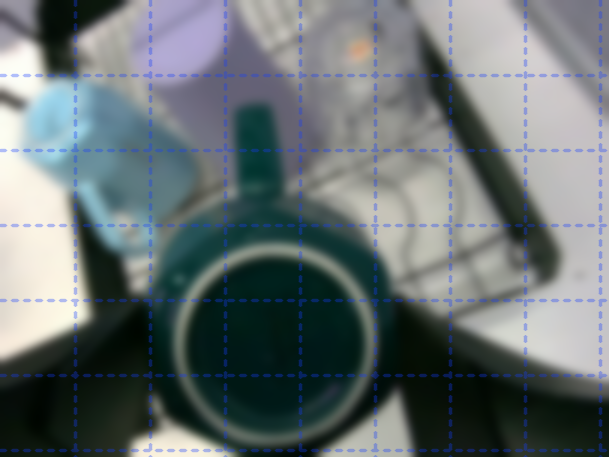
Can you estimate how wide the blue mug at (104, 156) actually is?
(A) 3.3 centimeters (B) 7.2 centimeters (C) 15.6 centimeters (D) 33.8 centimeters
(B) 7.2 centimeters
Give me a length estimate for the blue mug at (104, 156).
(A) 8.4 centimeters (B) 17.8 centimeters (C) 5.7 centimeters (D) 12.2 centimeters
(D) 12.2 centimeters
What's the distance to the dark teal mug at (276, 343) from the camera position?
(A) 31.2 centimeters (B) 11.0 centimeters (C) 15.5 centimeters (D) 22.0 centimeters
(B) 11.0 centimeters
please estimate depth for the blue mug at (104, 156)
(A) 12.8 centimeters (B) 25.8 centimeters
(B) 25.8 centimeters
